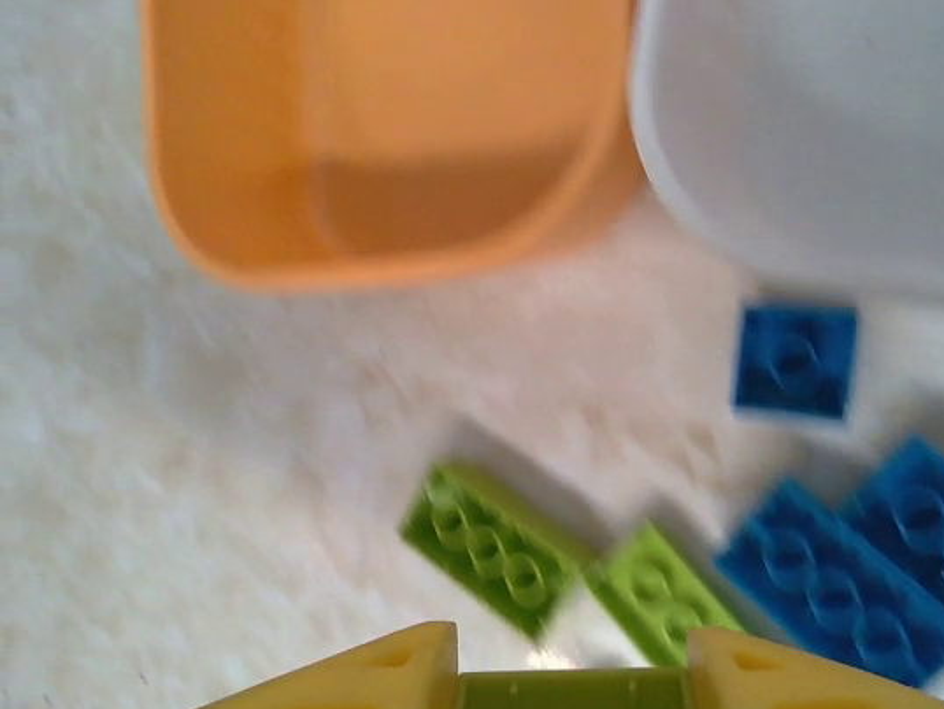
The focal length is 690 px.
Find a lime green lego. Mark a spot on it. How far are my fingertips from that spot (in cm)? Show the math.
Where the fingertips would meet: at (566, 659), depth ≈ 9.3 cm
Lime green lego: at (509, 553), depth ≈ 22.8 cm
Ahead = object depth − fingertip depth = 22.8 − 9.3 = 13.5 cm
Right of the fingertips ≈ -1.8 cm
Down from the fingertips ≈ 1.6 cm
Straight-line distance = √(ahead² + right² + down²) = √(13.5² + (-1.8)² + 1.6²) = 13.7 cm
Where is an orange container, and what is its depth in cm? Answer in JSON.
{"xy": [360, 127], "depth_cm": 26.6}
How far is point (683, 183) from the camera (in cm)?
16.0
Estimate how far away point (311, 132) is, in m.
0.27
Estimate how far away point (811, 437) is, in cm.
21.1
